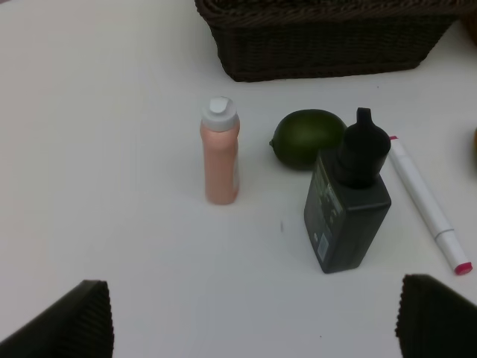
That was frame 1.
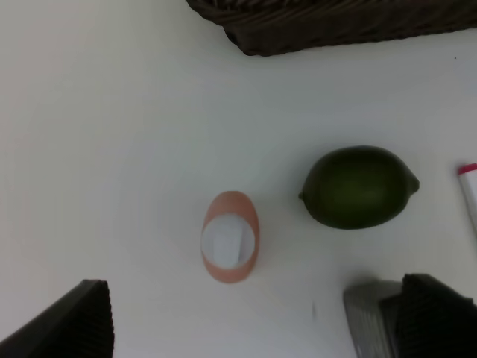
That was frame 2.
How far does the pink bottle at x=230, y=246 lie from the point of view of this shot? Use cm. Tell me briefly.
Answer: About 22.4 cm.
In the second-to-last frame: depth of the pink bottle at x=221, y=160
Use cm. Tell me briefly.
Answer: 38.1 cm or so.
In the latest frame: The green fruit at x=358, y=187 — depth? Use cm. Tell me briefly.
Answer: Close to 29.3 cm.
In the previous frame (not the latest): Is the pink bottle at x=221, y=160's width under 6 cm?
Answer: yes
